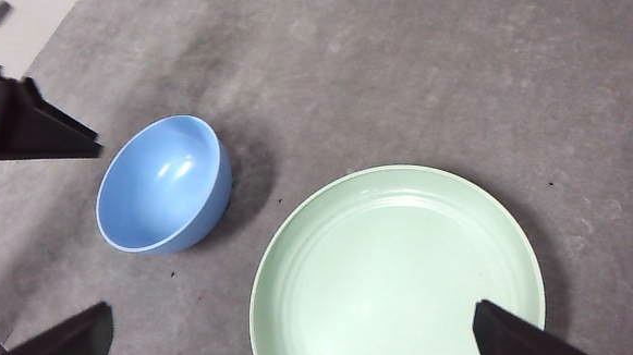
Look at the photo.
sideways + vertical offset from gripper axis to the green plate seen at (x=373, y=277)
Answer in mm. right 58 / down 112
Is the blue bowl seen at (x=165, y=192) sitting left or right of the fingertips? left
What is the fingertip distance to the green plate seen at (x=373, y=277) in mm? 245
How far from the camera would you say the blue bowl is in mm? 491
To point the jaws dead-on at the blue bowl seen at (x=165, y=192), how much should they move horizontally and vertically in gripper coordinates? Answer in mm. left 128 / down 99
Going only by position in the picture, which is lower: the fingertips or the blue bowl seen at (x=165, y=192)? the fingertips
